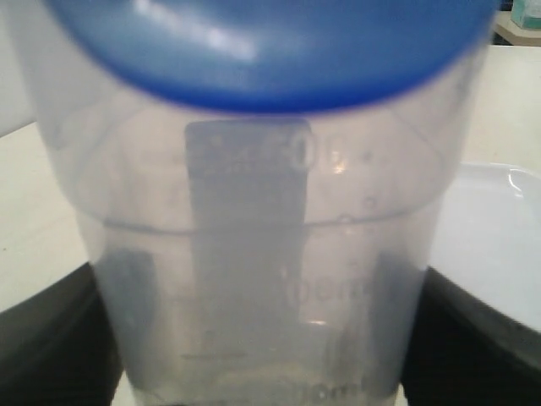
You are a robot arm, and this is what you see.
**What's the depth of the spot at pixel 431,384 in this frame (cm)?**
about 9.1cm

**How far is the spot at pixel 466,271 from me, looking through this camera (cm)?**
about 23.2cm

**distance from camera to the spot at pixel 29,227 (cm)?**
about 28.6cm

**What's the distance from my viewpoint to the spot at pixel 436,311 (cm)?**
about 8.8cm

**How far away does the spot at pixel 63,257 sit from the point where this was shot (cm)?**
about 25.6cm

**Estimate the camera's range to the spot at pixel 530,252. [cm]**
about 24.4cm

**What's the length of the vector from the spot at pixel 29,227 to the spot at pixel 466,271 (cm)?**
about 27.8cm

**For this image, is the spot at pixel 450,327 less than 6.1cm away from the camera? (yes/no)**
no

